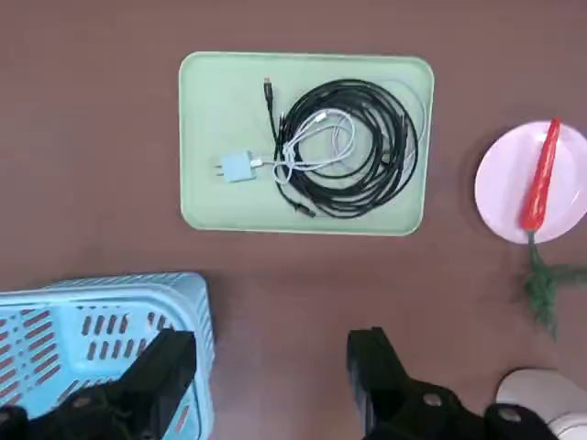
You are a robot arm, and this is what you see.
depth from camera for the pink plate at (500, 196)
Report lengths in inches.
21.6
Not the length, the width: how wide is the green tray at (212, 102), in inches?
10.6
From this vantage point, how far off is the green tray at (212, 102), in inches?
21.2
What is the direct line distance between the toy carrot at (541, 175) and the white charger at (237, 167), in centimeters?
46.1
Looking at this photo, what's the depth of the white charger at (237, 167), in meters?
0.550
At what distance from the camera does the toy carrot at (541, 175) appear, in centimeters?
52.8
